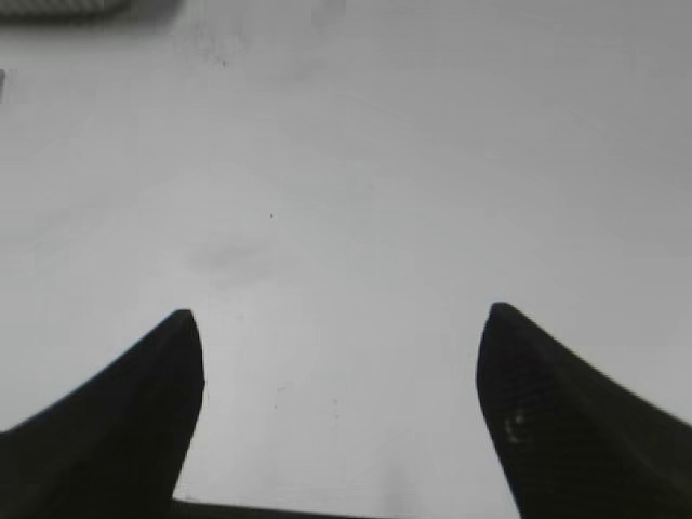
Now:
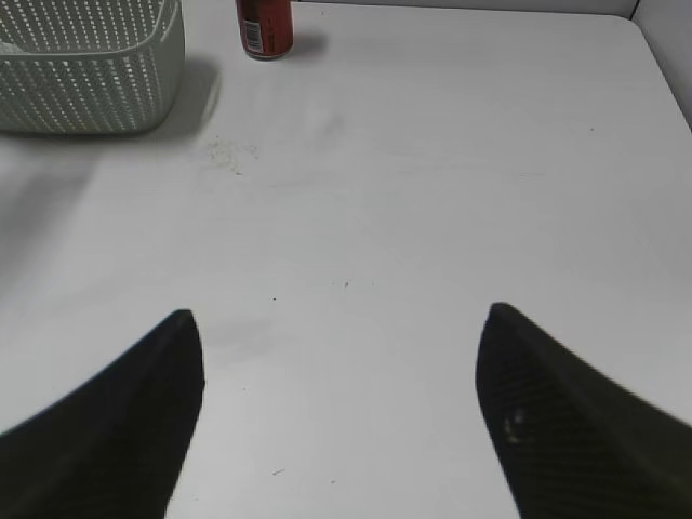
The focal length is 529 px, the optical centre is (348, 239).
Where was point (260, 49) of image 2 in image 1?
out of view
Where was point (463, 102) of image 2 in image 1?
out of view
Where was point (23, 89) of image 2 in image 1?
out of view
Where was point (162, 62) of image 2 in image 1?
out of view
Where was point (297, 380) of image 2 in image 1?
[300, 304]
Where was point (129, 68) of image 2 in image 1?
out of view
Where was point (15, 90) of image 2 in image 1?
out of view
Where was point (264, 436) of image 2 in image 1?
[266, 363]
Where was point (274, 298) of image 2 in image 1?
[272, 214]
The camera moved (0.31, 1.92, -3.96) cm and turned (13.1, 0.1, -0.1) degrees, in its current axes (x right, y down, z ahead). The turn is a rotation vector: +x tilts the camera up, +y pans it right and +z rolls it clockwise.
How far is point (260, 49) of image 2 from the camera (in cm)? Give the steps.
Match in image 1: out of view, so can't triangulate
Depth ≈ 55.2 cm
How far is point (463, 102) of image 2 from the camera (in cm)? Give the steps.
Match in image 1: out of view, so can't triangulate
Depth ≈ 52.6 cm
